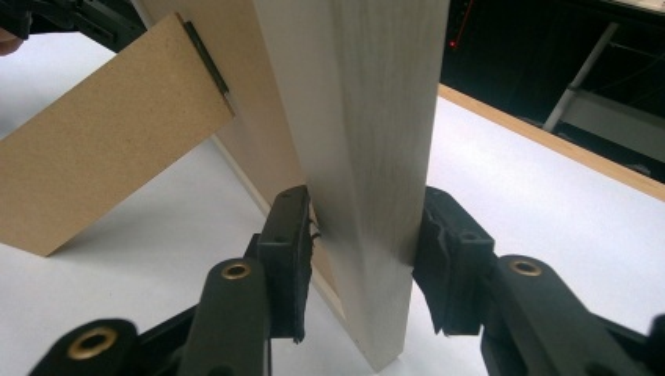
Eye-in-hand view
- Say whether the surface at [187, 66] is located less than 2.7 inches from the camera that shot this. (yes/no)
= No.
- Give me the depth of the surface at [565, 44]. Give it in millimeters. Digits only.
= 1317
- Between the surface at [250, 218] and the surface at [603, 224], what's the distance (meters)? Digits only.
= 0.305
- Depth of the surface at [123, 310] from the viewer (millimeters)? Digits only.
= 178
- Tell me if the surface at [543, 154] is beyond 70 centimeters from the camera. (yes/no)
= No.
